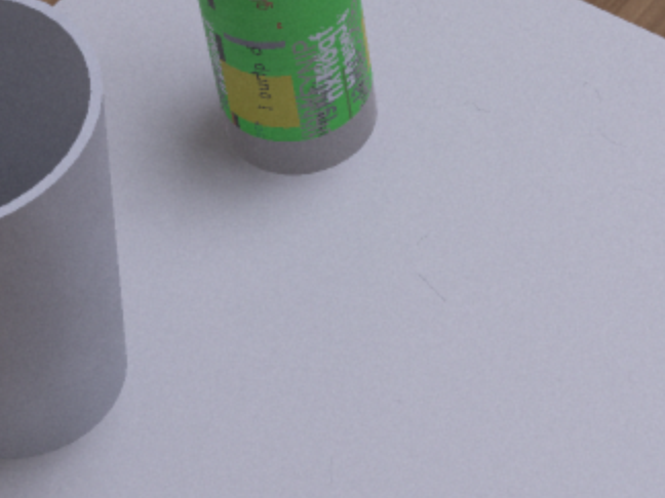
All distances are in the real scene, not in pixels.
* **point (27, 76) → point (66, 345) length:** 0.072 m.
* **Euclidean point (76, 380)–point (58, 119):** 0.070 m.
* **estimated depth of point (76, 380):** 0.773 m.
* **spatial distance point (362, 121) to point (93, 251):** 0.129 m.
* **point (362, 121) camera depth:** 0.844 m.
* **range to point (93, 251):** 0.742 m.
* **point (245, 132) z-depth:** 0.839 m.
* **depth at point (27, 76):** 0.764 m.
